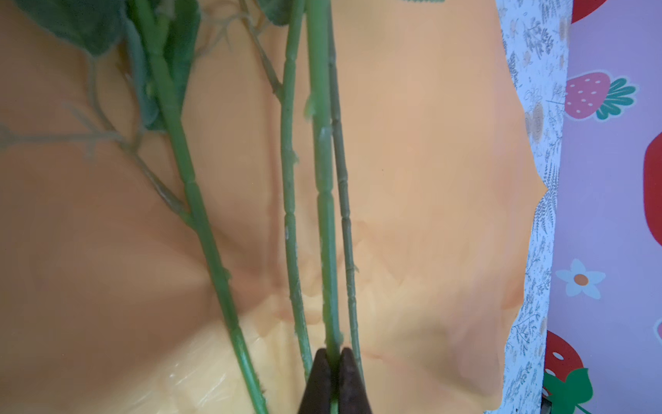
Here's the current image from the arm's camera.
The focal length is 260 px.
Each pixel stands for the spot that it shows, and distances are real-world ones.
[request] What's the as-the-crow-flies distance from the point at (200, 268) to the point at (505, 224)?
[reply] 30.0 cm
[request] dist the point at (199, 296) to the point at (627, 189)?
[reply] 56.6 cm
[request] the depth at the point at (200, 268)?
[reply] 9.8 cm
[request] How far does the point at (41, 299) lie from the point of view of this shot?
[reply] 7.3 cm
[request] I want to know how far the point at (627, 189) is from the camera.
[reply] 37.8 cm
